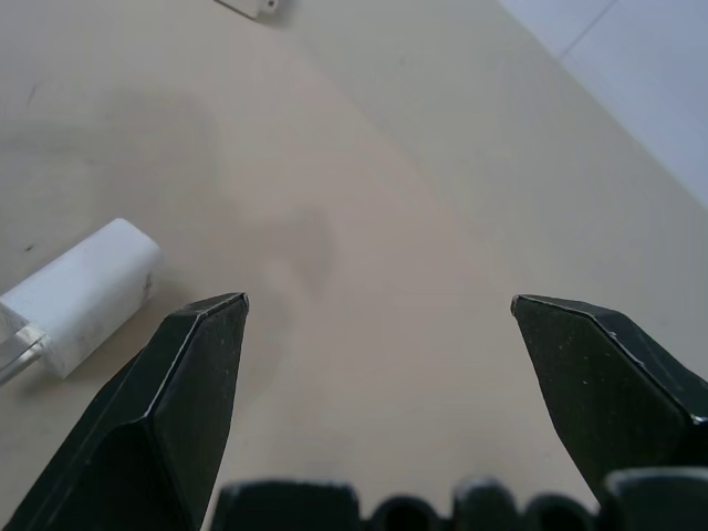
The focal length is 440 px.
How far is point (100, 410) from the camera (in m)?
0.059
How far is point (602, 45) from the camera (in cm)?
47.4
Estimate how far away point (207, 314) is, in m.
0.080
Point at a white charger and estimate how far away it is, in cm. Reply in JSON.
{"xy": [64, 310], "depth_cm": 13.4}
